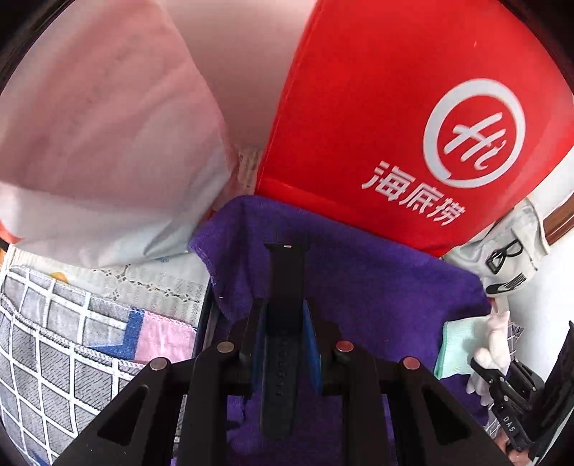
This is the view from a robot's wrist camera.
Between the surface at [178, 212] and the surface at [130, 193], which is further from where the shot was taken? surface at [178, 212]
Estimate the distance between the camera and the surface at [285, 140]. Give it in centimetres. 11.9
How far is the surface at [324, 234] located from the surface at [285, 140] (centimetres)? 7.9
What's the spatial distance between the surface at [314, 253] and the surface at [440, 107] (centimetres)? 14.2
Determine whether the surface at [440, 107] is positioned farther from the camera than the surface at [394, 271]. No.
